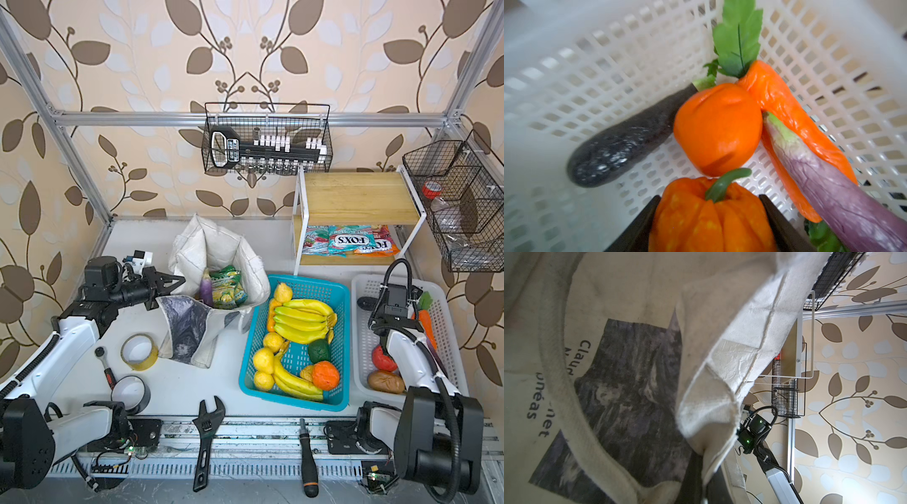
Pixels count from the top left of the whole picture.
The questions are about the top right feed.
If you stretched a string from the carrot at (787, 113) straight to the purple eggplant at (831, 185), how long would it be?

2 inches.

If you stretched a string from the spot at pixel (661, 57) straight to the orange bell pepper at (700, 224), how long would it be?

5 inches.

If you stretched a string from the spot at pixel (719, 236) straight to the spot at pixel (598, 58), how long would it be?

5 inches.

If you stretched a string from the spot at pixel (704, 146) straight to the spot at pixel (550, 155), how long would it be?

5 inches.

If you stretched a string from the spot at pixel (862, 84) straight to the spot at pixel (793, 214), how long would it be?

5 inches.

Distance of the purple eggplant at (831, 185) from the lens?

4 inches.

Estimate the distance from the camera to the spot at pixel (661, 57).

5 inches.

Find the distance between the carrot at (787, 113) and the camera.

4 inches.

